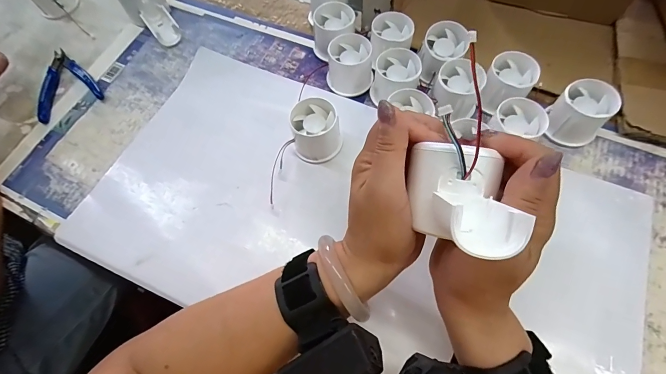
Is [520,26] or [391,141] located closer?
[391,141]

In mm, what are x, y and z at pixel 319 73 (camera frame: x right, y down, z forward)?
(-17, -150, 426)

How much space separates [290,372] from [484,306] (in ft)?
0.45

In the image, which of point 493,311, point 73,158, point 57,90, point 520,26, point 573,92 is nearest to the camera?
point 493,311

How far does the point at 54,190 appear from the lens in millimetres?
369

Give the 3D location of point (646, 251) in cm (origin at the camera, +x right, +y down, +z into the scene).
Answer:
(30.3, 6.2, 31.3)

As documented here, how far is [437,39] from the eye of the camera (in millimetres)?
385

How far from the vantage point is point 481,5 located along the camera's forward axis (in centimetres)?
48.8

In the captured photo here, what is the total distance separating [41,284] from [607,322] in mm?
720

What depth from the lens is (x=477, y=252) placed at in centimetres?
14.1

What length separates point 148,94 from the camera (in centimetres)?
42.8

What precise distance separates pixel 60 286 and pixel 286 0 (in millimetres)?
559

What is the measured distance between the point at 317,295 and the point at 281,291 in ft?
0.10

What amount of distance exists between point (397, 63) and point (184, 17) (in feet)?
1.10

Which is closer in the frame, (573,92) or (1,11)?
(573,92)

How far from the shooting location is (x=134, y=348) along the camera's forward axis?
0.25 meters

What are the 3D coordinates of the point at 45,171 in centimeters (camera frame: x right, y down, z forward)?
(-33.9, -1.8, 38.2)

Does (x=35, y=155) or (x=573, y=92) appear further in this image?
(x=35, y=155)

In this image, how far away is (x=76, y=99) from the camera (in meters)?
0.43

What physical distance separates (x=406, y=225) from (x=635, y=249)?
0.894 feet

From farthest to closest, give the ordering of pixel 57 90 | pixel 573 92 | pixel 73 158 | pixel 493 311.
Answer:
pixel 57 90 > pixel 73 158 > pixel 573 92 > pixel 493 311

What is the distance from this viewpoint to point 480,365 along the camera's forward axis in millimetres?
209

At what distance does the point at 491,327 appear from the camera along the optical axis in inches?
8.07
